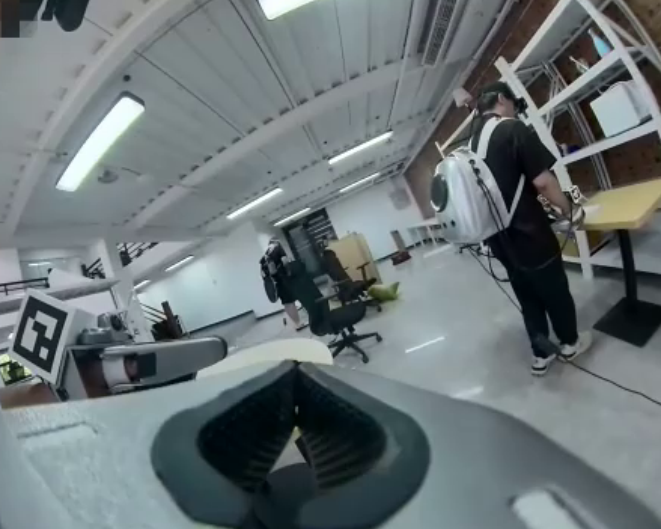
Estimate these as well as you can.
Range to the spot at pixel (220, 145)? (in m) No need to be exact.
From the lens, the spot at pixel (220, 145) is about 2.31 m away.
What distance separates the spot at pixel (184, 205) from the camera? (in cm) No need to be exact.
The estimated depth of the spot at pixel (184, 205) from the camera is 316 cm.
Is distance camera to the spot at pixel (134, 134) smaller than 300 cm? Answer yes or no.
yes
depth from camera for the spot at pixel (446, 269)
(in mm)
The spot at pixel (446, 269) appears at a camera distance of 3585 mm.
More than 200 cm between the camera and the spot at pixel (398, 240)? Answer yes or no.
yes
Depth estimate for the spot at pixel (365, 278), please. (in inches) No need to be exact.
In camera coordinates, the spot at pixel (365, 278) has a depth of 122 in.
